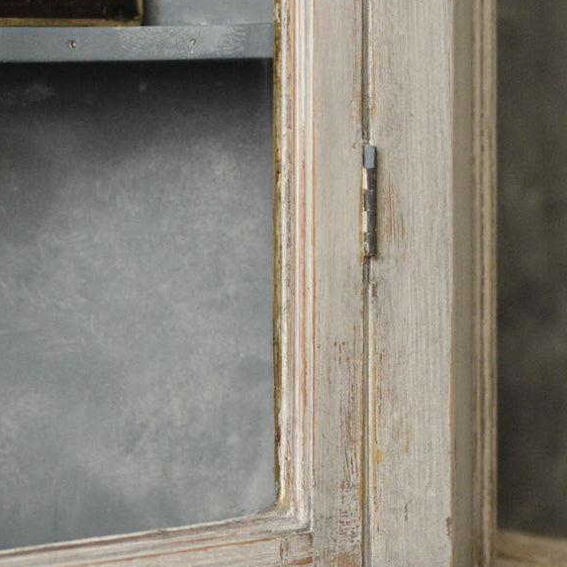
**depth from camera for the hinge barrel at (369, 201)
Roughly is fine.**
869 millimeters

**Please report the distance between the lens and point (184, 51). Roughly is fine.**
860 millimeters

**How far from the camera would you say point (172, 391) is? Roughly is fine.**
859 millimeters

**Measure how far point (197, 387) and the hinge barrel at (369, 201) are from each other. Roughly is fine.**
142 millimeters

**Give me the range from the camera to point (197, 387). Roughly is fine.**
861 millimeters

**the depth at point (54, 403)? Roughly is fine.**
847 millimeters

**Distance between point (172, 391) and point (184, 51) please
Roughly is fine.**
189 millimeters

